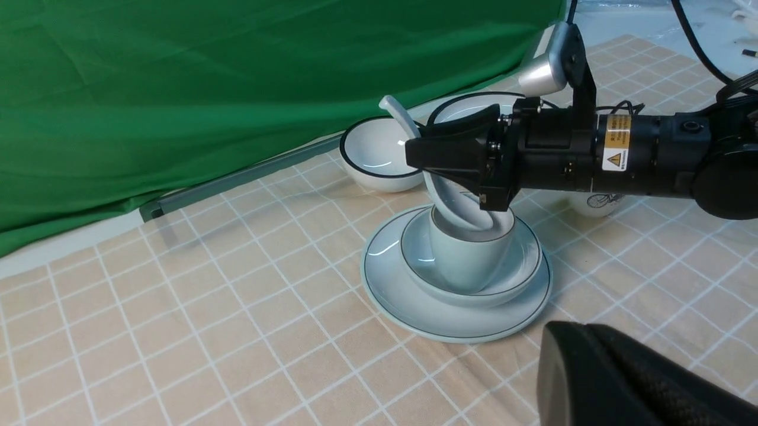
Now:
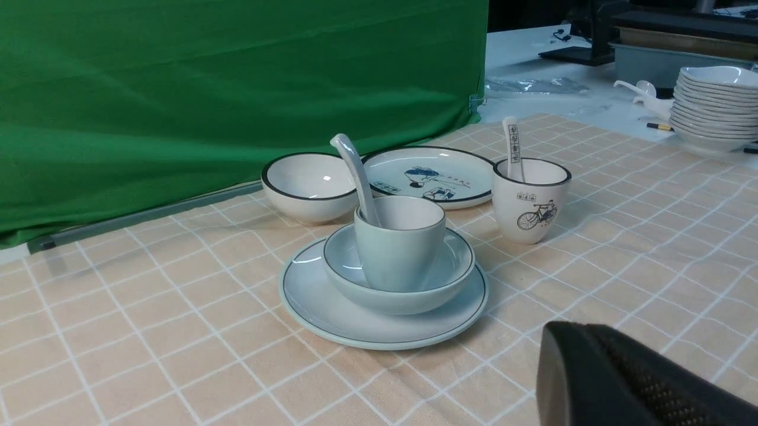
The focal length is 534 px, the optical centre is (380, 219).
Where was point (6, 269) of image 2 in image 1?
[127, 238]
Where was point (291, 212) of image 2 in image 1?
[366, 184]
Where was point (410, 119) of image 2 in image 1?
[483, 57]
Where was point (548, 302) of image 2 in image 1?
[609, 288]
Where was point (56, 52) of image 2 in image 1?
[147, 36]
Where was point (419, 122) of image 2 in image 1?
[493, 59]
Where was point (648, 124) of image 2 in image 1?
[744, 51]
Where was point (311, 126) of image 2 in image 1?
[382, 77]
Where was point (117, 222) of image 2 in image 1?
[212, 186]
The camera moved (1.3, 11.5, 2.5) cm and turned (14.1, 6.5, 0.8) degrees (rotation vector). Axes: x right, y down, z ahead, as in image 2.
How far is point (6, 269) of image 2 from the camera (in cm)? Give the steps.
Same point in image 1: (127, 238)
Lens distortion: small
With the camera's turn undone = (127, 238) rotated by (-14.1, -6.5, -0.8) degrees = (36, 384)
Shift in y = 384 - 269 = 115 px
Pixels from centre = 384 - 219 = 165 px
Depth = (focal length · move down - pixels from centre · move ahead) / shift = (534 · 11.5 - 165 · 2.5) / 115 = (6141 - 412.5) / 115 = 5728.5 / 115 = 49.8 cm
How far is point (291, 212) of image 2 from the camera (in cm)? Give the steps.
Same point in image 1: (366, 184)
Lens distortion: small
With the camera's turn undone = (366, 184) rotated by (-14.1, -6.5, -0.8) degrees = (304, 318)
Shift in y = 318 - 212 = 106 px
Pixels from centre = 318 - 219 = 99 px
Depth = (focal length · move down - pixels from centre · move ahead) / shift = (534 · 11.5 - 99 · 2.5) / 106 = (6141 - 247.5) / 106 = 5893.5 / 106 = 55.6 cm
